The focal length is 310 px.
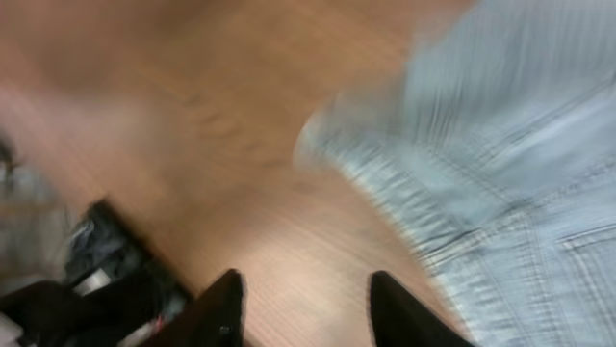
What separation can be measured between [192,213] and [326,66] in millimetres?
238

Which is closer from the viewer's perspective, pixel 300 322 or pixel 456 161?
pixel 456 161

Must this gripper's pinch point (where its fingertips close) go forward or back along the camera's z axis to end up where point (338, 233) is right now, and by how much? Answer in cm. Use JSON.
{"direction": "forward", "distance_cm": 23.0}

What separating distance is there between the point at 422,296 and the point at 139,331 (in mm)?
346

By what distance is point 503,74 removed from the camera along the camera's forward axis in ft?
0.872

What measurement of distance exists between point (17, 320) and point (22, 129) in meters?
0.372

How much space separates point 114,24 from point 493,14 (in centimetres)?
44.6

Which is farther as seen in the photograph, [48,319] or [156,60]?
[156,60]

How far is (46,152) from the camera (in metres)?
0.474

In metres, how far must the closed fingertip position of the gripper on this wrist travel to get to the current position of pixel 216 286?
0.028

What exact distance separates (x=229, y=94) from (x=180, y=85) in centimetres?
7.2

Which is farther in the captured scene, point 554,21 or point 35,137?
point 35,137

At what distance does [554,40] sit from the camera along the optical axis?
25.2 centimetres

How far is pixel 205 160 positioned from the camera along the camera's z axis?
1.231 ft

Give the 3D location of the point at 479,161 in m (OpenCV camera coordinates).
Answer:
(0.155, -0.010, 0.276)

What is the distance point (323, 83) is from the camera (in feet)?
1.051

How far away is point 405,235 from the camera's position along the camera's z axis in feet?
0.990

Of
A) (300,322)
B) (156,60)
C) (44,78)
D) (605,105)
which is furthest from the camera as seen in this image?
(44,78)

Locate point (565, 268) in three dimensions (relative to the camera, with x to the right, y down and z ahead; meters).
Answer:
(0.218, 0.081, 0.259)

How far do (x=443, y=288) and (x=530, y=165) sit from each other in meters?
0.134

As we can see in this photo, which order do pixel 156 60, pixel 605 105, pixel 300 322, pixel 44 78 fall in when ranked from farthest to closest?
pixel 44 78 > pixel 156 60 > pixel 300 322 > pixel 605 105

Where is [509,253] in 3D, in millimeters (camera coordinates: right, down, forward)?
(180, 72, 273)

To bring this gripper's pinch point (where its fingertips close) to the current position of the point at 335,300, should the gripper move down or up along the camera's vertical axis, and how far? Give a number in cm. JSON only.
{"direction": "down", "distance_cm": 10.0}

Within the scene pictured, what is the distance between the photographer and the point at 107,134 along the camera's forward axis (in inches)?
16.88

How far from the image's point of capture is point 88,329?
288 mm

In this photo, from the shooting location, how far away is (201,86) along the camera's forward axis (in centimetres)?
37.1

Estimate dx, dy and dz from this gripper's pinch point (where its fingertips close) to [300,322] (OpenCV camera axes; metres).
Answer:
(-0.005, 0.132, 0.251)
